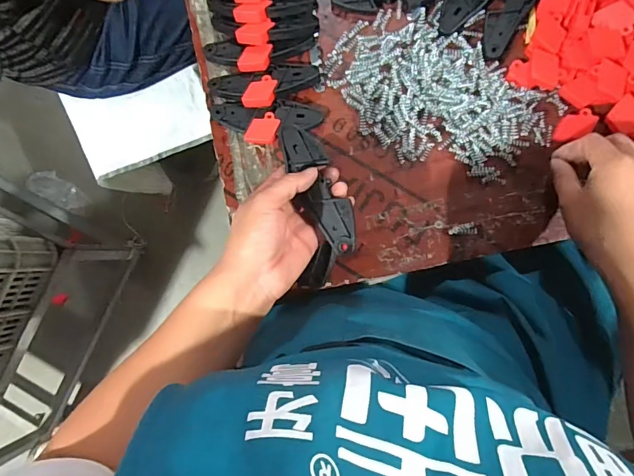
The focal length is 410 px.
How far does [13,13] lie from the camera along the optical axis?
526 millimetres

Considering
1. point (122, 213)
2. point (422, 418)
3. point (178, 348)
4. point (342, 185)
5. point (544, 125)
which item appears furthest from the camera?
point (122, 213)

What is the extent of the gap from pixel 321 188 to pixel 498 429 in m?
0.222

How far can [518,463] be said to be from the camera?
189mm

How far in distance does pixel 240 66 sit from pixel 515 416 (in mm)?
426

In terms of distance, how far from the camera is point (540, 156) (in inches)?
17.38

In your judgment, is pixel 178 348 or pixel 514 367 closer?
pixel 178 348

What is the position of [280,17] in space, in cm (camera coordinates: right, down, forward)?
(-4.1, -24.6, 45.4)

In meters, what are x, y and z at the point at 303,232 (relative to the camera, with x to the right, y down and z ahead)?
(-0.012, -0.005, 0.361)

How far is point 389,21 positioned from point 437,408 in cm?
42.4

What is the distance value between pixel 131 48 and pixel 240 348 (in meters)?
0.549

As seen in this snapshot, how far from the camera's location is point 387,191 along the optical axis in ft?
1.502

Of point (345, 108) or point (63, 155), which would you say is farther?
point (63, 155)

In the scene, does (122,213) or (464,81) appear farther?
(122,213)

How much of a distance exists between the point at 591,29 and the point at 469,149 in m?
0.165

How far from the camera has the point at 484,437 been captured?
0.653ft

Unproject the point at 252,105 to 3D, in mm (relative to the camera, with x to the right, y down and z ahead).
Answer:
(-73, -149, 457)

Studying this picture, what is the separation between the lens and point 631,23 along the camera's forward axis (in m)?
0.411

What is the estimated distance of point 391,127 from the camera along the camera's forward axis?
1.489 ft

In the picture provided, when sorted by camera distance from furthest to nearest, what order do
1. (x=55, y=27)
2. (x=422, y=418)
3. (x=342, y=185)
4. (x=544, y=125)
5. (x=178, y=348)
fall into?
(x=55, y=27) > (x=544, y=125) > (x=342, y=185) > (x=178, y=348) > (x=422, y=418)

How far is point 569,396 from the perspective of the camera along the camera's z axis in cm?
37.3

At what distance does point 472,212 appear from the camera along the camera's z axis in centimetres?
44.6

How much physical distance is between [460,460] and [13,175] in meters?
1.481
